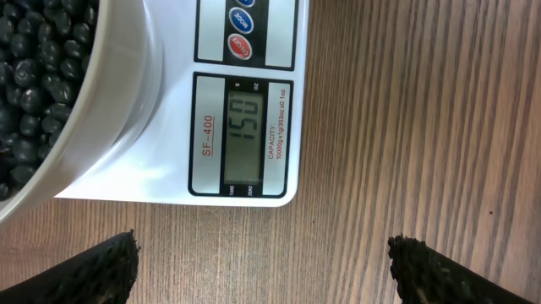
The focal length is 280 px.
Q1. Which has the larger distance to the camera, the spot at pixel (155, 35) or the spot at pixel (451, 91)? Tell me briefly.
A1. The spot at pixel (451, 91) is further.

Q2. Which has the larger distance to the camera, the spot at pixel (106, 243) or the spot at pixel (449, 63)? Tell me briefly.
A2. The spot at pixel (449, 63) is further.

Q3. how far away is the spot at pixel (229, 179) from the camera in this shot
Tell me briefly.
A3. 15.5 cm, roughly.

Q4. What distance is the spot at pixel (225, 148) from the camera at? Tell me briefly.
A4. The depth is 15.3 cm.

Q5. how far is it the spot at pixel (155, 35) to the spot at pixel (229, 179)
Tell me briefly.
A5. Estimated: 8.6 cm.

